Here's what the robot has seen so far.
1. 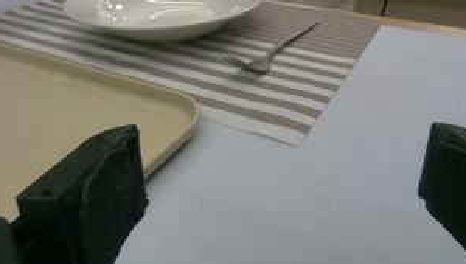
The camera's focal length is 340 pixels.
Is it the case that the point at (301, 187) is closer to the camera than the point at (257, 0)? yes
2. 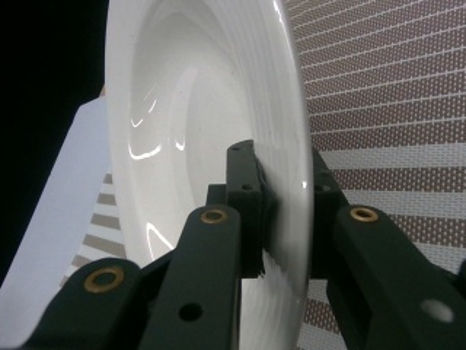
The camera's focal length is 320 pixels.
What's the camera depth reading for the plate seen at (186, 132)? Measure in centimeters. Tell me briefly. 19.8 cm from the camera.
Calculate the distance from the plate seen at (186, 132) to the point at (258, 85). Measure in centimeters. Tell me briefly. Around 11.5 cm, point to point.
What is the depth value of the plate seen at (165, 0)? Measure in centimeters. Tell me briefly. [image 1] Looks like 45.1 cm.
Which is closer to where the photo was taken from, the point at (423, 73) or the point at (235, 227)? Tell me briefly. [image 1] Should be the point at (235, 227).
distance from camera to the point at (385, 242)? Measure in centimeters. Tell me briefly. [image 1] About 15.6 cm from the camera.
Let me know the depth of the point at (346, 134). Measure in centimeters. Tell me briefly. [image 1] Approximately 22.9 cm.
